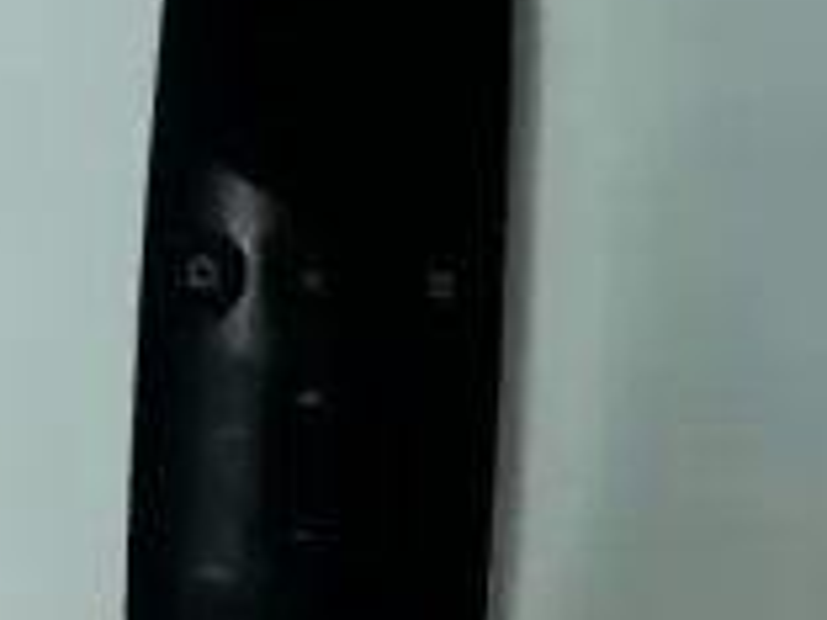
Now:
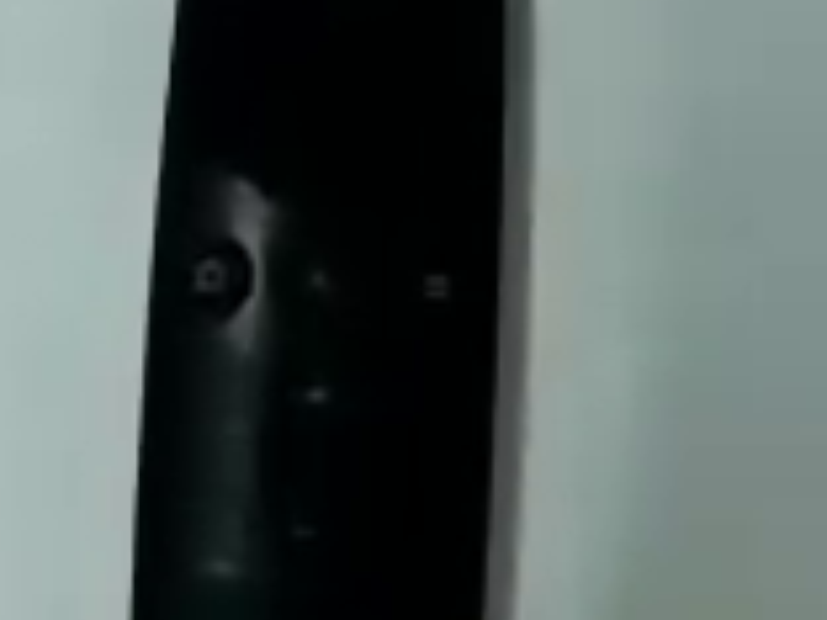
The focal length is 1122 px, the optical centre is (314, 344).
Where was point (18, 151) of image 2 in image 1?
hidden
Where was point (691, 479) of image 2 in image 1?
out of view
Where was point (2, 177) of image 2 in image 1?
hidden
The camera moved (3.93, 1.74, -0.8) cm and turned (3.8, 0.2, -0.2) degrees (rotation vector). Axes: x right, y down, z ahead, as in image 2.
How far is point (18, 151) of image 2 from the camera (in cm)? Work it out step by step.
Same point in image 1: hidden, so can't triangulate
Depth by eye: about 13.8 cm
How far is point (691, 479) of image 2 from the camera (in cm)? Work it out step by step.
Same point in image 1: out of view, so can't triangulate
Depth by eye: about 13.0 cm
